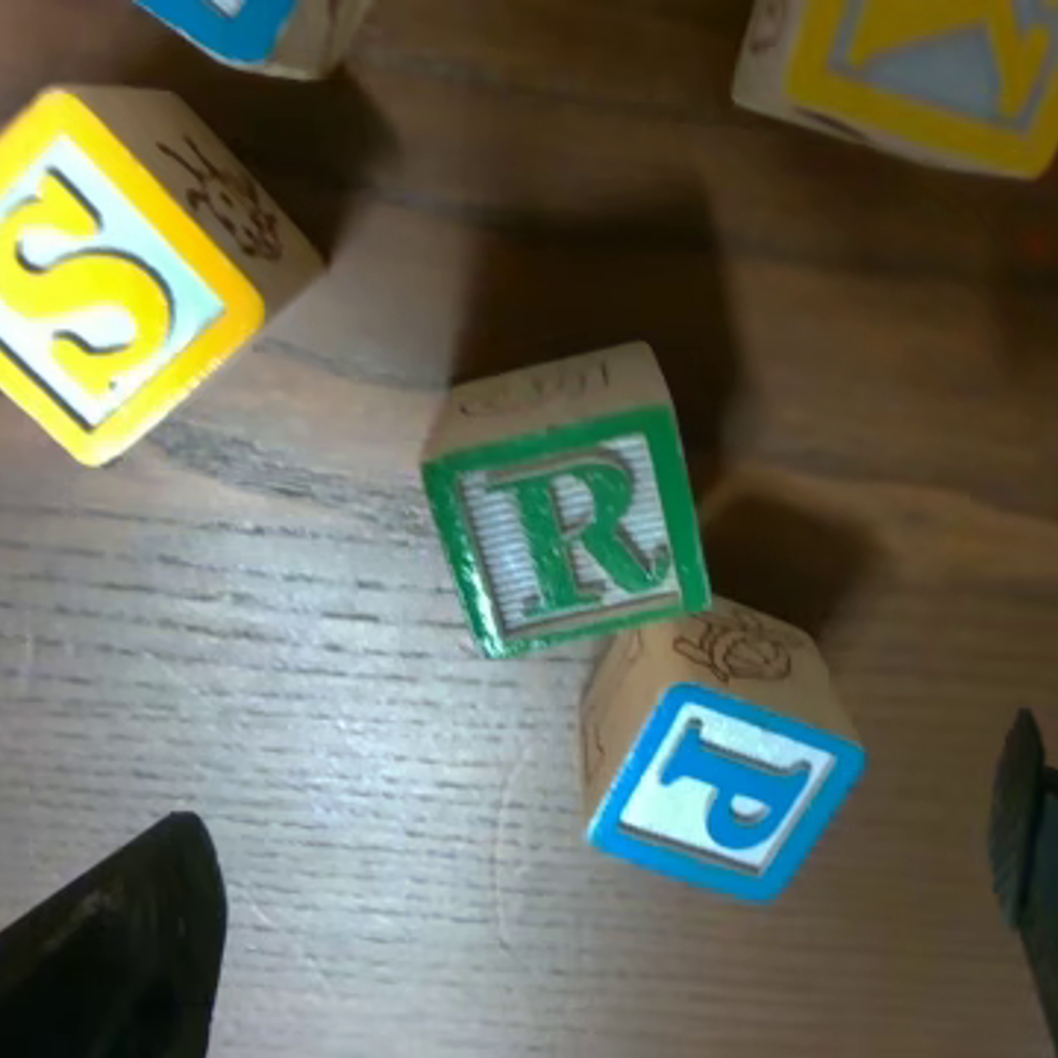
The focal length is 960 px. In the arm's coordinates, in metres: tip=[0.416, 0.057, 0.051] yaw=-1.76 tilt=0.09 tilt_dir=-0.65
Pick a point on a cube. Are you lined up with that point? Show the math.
Cube: pixel (101, 263)
Spot straight below the gripper: (569, 616)
Gap right in the image ≈ -0.050 m
Gap up in the image ≈ 0.057 m
Image right, in the arm's axes = (cos(yaw), sin(yaw)) = (cos(-1.76), sin(-1.76)) = (-0.188, -0.982)
Image up, in the arm's axes = (-sin(yaw), cos(yaw)) = (0.982, -0.188)
Move = gap right × image right + gap up × image up = -0.050 × (-0.188, -0.982) + 0.057 × (0.982, -0.188) = (0.065, 0.038) m
Target = tip + move = (0.416, 0.057) + (0.065, 0.038) = (0.481, 0.095) m
Length of the move = √(0.065² + 0.038²) = 0.075 m
Lined up (within 0.02 m)? 0.075 ≥ 0.02, so no
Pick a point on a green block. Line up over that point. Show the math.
Green block: pixel (556, 486)
Spot straight below the gripper: (569, 616)
Gap right in the image ≈ -0.002 m
Gap up in the image ≈ 0.032 m
Image right, in the arm's axes = (cos(yaw), sin(yaw)) = (cos(-1.76), sin(-1.76)) = (-0.188, -0.982)
Image up, in the arm's axes = (-sin(yaw), cos(yaw)) = (0.982, -0.188)
Move = gap right × image right + gap up × image up = -0.002 × (-0.188, -0.982) + 0.032 × (0.982, -0.188) = (0.032, -0.004) m
Target = tip + move = (0.416, 0.057) + (0.032, -0.004) = (0.448, 0.053) m
Length of the move = √(0.032² + (-0.004)²) = 0.032 m
Lined up before moving (within 0.02 m)? 0.032 ≥ 0.02, so no
